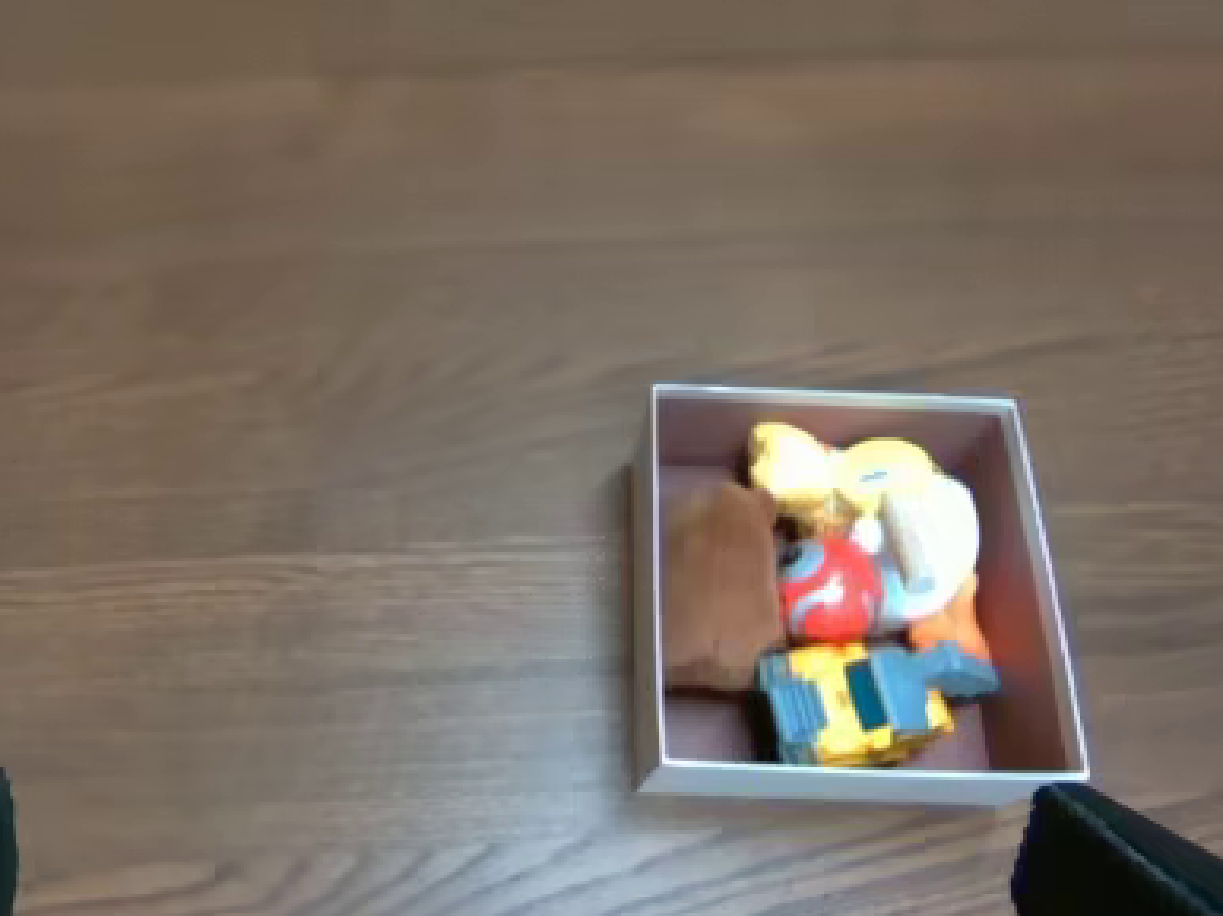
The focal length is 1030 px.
To push the red ball off the nearer of the photo's left and right edges, which side of it do I poke, right or left? left
To tow the yellow toy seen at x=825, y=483 closer to the centre of the photo, which side of it should the rope be tied to, right or left? left
Which side, right or left, should the arm veer to avoid clipping the yellow toy? left
